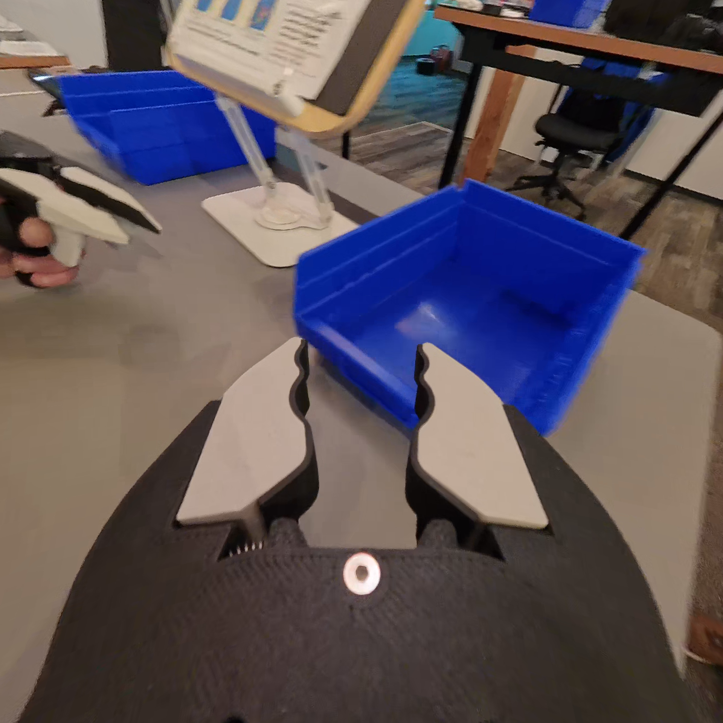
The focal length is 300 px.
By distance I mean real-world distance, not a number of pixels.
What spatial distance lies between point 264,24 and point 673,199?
170.36 inches

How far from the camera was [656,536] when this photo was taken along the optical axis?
23.4 cm

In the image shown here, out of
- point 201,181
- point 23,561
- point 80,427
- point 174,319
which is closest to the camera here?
point 23,561

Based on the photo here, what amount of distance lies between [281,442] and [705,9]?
191.2cm

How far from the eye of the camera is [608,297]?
0.279m

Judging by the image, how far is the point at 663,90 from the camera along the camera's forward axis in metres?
1.007

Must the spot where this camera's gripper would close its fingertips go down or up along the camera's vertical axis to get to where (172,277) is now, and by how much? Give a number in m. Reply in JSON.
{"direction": "up", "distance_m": 0.095}

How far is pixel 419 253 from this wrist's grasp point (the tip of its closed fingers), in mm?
278

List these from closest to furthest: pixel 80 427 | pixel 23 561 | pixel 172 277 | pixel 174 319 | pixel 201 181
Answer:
pixel 23 561
pixel 80 427
pixel 174 319
pixel 172 277
pixel 201 181

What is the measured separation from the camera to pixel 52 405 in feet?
0.829

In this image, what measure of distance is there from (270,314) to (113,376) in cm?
15.5

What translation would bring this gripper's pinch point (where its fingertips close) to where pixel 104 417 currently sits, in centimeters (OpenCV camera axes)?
(-21.3, 5.4, 10.6)

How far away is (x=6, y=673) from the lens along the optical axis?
15.9 cm

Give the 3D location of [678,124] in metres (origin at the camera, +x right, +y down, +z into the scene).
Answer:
(2.967, -2.225, 2.843)

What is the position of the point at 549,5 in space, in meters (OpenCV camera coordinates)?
(0.750, -1.418, 1.209)

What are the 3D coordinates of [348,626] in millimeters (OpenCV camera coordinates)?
(-2, 39, 44)

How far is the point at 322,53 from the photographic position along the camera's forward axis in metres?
0.281

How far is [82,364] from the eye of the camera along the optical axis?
11.03 inches

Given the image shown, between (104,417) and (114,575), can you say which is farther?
(104,417)

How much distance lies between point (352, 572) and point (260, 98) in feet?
1.311

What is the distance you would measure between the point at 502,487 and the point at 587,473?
0.261 m

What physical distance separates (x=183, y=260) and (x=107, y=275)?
0.084m

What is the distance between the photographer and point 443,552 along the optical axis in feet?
0.174

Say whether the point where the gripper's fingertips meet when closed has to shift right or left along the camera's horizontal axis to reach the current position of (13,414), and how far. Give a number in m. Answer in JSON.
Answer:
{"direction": "left", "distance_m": 0.282}

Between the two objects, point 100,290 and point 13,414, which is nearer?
point 13,414

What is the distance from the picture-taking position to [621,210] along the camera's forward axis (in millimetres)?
2692

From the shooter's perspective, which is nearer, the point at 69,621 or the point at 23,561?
the point at 69,621
